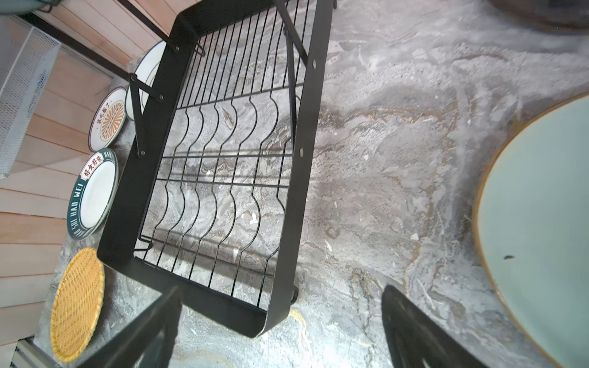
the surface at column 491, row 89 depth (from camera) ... 18.8 centimeters
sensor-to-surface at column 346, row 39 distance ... 27.4 centimeters
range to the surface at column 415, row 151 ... 20.4 centimeters
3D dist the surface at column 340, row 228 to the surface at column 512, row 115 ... 17.5 centimeters
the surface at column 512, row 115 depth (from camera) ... 17.8 centimeters
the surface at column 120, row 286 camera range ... 36.7 centimeters
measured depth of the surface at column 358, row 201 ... 21.6 centimeters
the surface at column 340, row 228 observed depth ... 21.8 centimeters
